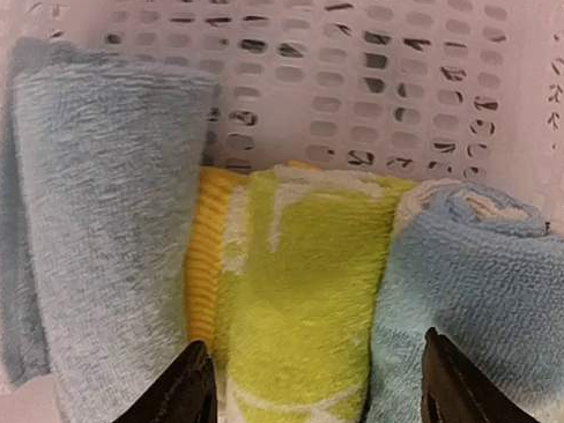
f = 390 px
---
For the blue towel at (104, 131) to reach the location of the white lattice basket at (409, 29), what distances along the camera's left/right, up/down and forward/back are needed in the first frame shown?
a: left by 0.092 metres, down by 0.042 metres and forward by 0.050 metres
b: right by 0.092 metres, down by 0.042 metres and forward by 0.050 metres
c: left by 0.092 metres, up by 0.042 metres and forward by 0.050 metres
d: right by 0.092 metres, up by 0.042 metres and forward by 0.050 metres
d
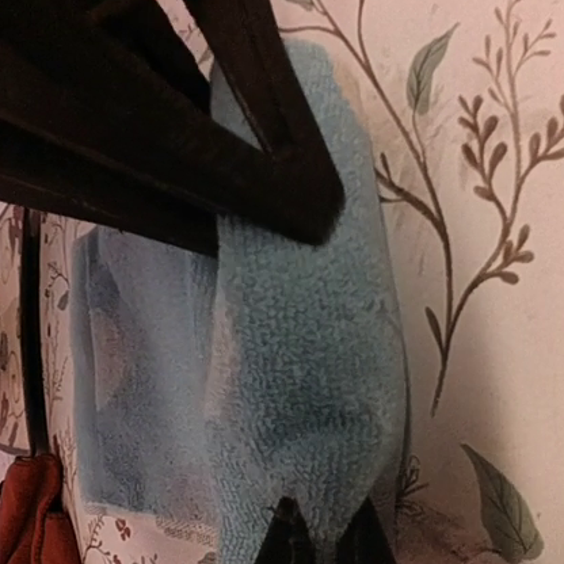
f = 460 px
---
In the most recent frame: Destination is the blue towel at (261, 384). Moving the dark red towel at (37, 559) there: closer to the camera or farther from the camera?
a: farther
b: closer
b
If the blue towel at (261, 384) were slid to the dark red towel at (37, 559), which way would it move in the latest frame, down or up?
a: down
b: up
a
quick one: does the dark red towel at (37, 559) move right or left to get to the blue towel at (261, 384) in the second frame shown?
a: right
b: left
a
